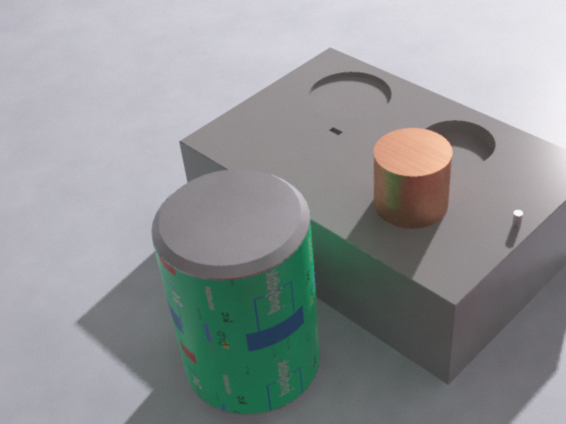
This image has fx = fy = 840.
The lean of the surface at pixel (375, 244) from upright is 90 degrees.
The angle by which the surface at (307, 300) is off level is 90 degrees.
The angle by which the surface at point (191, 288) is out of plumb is 0 degrees.
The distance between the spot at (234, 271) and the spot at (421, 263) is 0.11 meters.
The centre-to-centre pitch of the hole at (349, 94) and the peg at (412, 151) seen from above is 0.11 meters.
